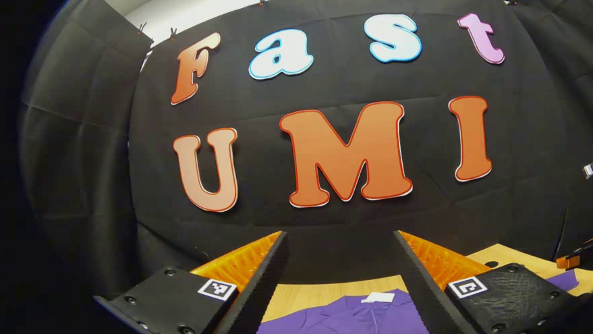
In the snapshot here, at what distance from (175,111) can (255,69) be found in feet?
1.436

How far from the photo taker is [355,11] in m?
0.603

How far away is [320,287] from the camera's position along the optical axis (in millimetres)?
773

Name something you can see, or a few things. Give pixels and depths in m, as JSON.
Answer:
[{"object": "table", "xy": [312, 293], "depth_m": 0.737}]

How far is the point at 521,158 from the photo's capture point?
0.498 metres

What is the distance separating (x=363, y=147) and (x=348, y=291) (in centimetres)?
63.4

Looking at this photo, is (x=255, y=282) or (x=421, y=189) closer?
(x=255, y=282)

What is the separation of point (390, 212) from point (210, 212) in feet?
2.252

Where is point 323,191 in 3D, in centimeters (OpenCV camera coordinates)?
(8.5, 9.2, 68.9)

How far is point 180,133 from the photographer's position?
835mm

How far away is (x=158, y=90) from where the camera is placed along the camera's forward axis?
0.885m

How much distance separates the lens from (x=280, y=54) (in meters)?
0.694

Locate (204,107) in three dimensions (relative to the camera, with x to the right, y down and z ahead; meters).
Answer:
(-0.382, -0.255, 0.792)

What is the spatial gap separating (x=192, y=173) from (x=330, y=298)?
765mm

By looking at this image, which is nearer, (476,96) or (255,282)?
(255,282)

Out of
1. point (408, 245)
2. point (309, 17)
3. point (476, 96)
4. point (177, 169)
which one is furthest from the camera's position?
point (177, 169)

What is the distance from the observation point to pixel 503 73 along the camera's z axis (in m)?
0.469

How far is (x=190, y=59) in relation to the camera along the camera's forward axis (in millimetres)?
822
